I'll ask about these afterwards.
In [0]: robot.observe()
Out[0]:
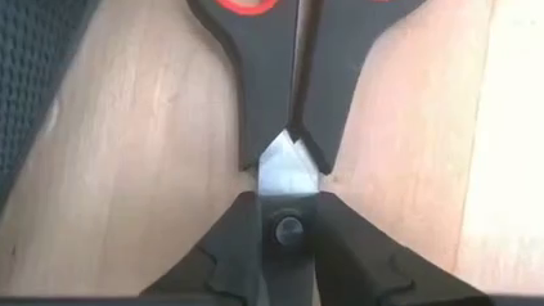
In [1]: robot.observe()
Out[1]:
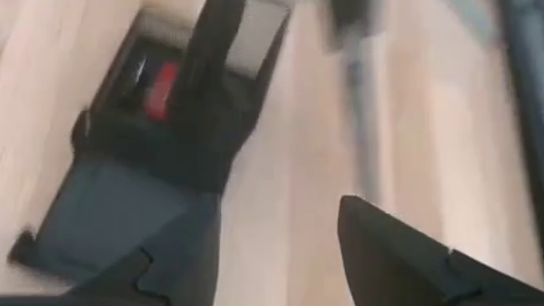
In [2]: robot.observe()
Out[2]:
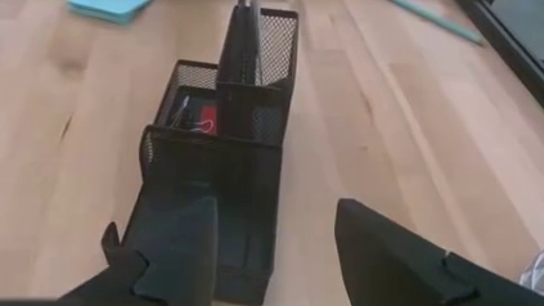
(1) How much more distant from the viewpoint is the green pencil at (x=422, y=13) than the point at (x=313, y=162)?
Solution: That's about 0.198 meters.
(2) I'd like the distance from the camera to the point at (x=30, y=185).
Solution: Depth: 0.311 meters.
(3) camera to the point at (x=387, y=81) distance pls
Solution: 0.456 meters or so.
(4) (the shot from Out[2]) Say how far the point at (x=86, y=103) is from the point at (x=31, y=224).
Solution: About 0.134 meters, straight-line.
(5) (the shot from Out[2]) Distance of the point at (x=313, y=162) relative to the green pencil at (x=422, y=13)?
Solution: Estimated: 0.320 meters.
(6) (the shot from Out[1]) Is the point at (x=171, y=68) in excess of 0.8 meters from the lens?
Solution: No
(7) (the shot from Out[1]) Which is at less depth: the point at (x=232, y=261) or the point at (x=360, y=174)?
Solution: The point at (x=232, y=261), it seems.
